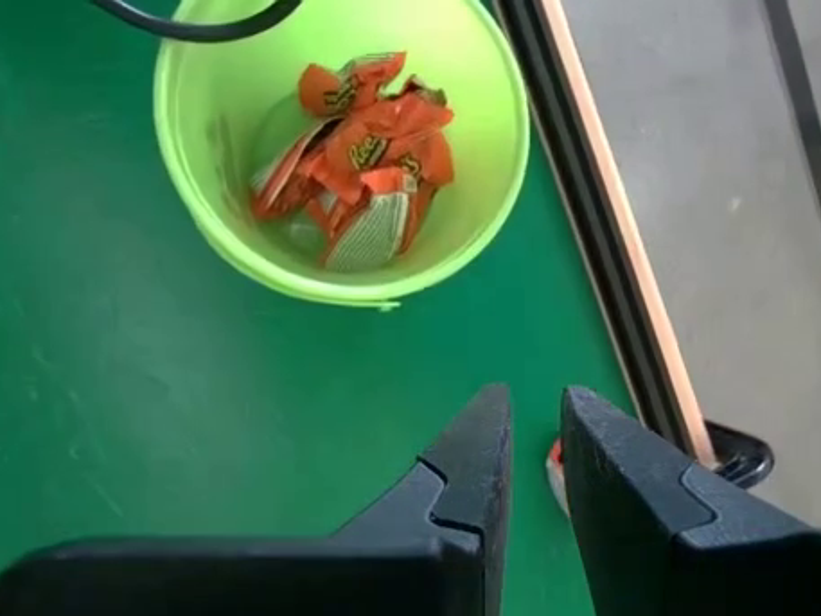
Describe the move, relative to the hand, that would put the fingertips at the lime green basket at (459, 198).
left: 2.8 centimetres, then up: 0.8 centimetres, then forward: 21.4 centimetres

